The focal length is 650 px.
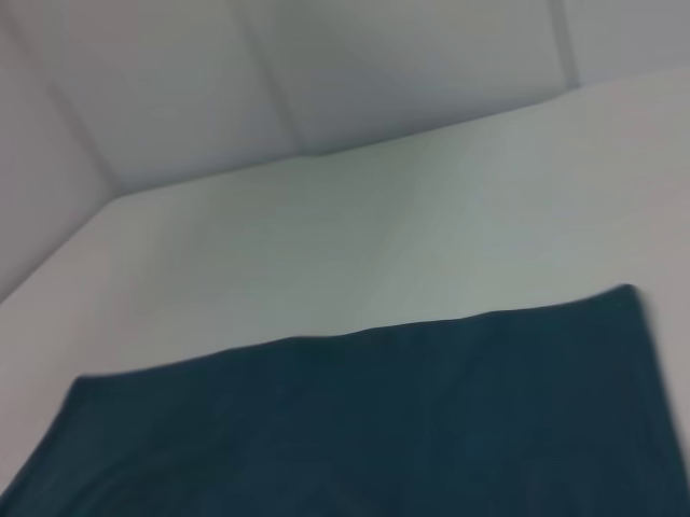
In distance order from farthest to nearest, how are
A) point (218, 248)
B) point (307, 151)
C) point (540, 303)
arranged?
1. point (307, 151)
2. point (218, 248)
3. point (540, 303)

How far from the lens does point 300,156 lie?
3.295 ft

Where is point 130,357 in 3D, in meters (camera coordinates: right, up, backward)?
(-0.231, -0.101, -0.689)

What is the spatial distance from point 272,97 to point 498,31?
0.336 metres

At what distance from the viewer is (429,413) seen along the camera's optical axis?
1.508 feet

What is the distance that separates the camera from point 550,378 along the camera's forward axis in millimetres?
445

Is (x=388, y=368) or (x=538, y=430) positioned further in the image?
(x=388, y=368)

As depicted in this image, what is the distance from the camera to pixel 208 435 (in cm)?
53.1

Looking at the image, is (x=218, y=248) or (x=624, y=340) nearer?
(x=624, y=340)

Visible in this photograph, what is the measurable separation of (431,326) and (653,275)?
0.564 feet

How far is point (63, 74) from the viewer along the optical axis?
1.057m

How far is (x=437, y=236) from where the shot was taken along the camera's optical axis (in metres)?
0.656

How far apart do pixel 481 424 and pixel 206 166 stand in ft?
2.516

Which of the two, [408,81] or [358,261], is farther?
[408,81]

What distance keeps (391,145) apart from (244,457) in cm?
53.1

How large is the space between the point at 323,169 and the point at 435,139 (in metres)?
0.164

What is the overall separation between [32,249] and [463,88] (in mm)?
706

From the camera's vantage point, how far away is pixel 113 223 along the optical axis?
3.522ft

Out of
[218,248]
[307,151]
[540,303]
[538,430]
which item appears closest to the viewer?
[538,430]

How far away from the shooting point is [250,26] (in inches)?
34.98

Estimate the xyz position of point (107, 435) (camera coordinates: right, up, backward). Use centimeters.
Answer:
(-21.5, -15.5, -58.3)

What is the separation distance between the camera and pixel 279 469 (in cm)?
47.0

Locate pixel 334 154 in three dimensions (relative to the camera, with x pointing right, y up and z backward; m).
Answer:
(-0.024, 0.157, -0.960)
